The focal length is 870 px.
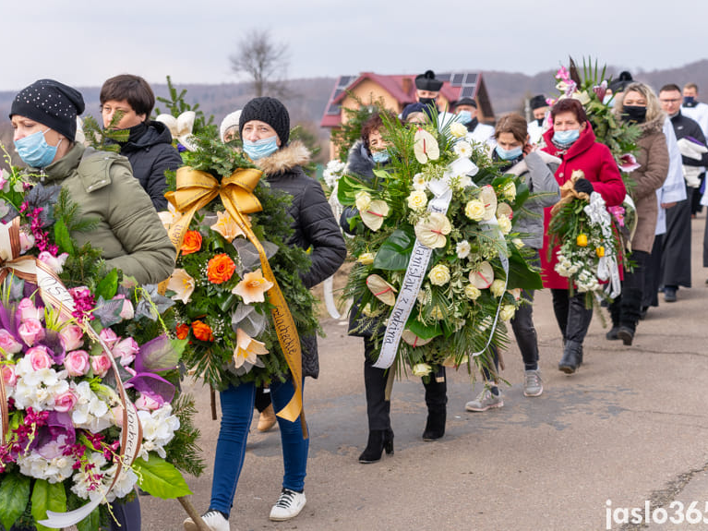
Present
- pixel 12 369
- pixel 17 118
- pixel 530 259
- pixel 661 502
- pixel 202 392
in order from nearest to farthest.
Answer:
pixel 12 369 → pixel 17 118 → pixel 661 502 → pixel 530 259 → pixel 202 392

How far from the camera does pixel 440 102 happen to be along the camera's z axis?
8.04m

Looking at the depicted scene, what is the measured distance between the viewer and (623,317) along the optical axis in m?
8.47

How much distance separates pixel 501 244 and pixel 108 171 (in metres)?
2.37

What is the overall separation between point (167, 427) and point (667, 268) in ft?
28.7

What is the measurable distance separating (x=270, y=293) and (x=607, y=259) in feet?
12.8

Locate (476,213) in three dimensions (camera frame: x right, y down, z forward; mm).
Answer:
(710, -299, 5031)

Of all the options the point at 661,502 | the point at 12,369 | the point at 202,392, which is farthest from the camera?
the point at 202,392

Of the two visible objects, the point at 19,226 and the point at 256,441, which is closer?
the point at 19,226

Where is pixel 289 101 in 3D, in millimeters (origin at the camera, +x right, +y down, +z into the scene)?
(-3797, -9658, 51298)

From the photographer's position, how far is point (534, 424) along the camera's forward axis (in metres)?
6.09

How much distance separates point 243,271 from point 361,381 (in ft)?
11.1

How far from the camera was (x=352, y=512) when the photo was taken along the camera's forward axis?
4.67m

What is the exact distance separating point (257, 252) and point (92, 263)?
1.06 meters

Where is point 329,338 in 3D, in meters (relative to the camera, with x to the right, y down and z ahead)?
(-0.27, 0.78, 9.28)

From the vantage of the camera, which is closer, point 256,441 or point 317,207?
point 317,207

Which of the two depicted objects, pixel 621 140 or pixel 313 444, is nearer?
pixel 313 444

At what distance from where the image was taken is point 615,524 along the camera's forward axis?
433 centimetres

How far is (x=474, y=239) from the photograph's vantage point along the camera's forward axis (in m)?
5.18

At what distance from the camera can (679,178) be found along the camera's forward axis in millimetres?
9498

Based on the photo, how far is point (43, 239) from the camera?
10.6 feet

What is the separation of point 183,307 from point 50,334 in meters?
1.28

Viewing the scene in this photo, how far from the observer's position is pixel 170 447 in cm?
347
